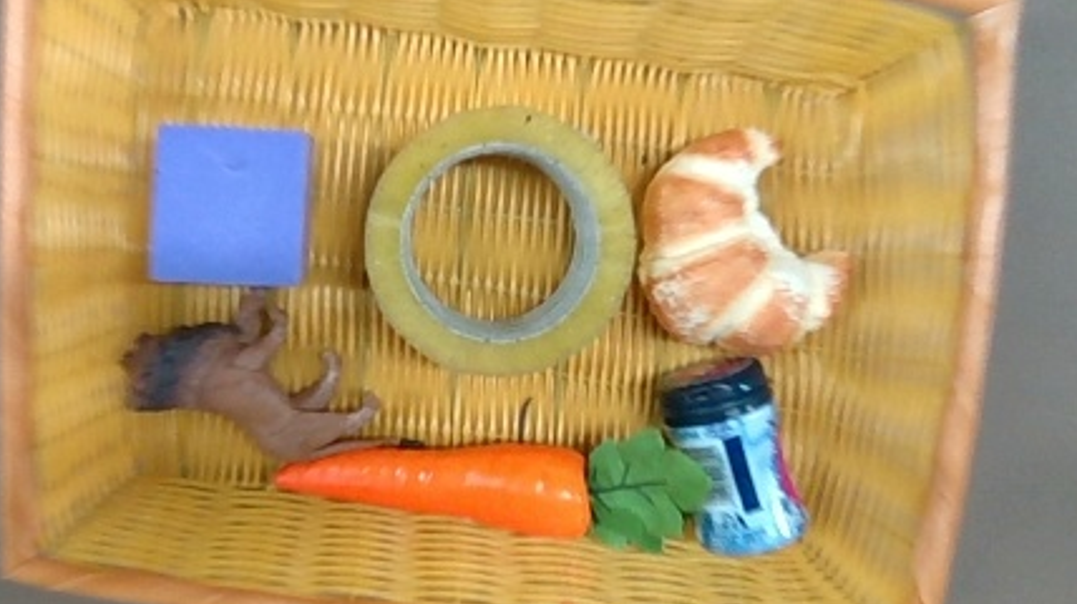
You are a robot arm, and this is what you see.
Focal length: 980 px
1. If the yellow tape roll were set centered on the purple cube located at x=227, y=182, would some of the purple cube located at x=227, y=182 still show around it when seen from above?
no
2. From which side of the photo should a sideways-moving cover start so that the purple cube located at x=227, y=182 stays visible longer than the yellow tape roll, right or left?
right
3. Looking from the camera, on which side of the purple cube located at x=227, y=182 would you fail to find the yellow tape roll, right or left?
left
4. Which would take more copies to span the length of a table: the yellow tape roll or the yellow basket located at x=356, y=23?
the yellow tape roll
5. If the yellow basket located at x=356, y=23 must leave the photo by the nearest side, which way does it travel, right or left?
left
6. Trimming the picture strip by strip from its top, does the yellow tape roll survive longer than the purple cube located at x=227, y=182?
yes
